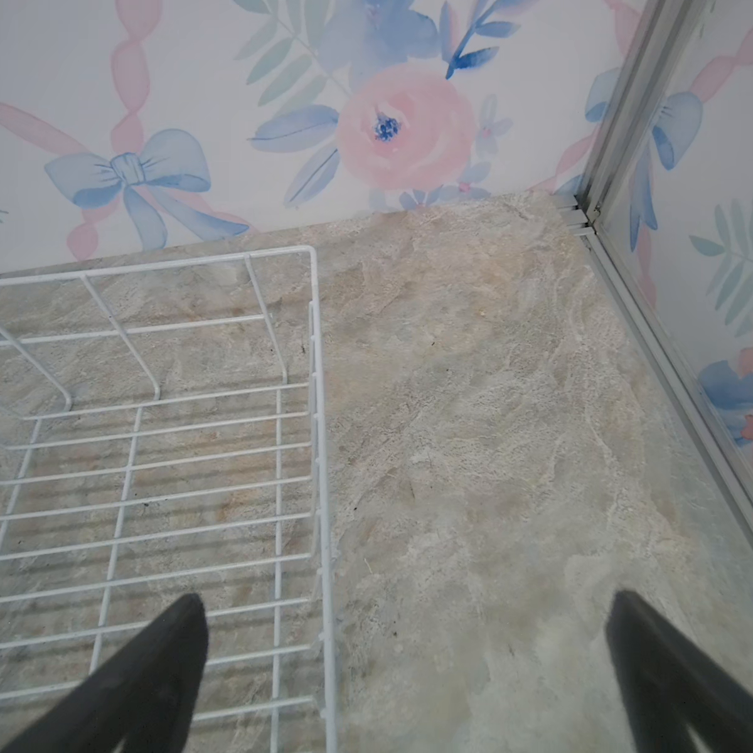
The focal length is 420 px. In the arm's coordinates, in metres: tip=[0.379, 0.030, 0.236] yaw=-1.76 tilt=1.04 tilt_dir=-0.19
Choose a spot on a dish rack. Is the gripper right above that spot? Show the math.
Dish rack: at (82, 425)
Spot straight below the gripper: (403, 651)
Gap right in the picture ≈ -0.273 m
Gap up in the picture ≈ 0.156 m
Picture right, in the arm's axes = (cos(yaw), sin(yaw)) = (cos(-1.76), sin(-1.76)) = (-0.188, -0.982)
Picture up, in the arm's axes = (-sin(yaw), cos(yaw)) = (0.982, -0.188)
Move = gap right · picture right + gap up · picture up = -0.273 · (-0.188, -0.982) + 0.156 · (0.982, -0.188) = (0.205, 0.239) m
Target = tip + move = (0.379, 0.030) + (0.205, 0.239) = (0.584, 0.269) m
Distance to move = √(0.205² + 0.239²) = 0.315 m
Lined up (within 0.02 m)? 0.315 ≥ 0.02, so no
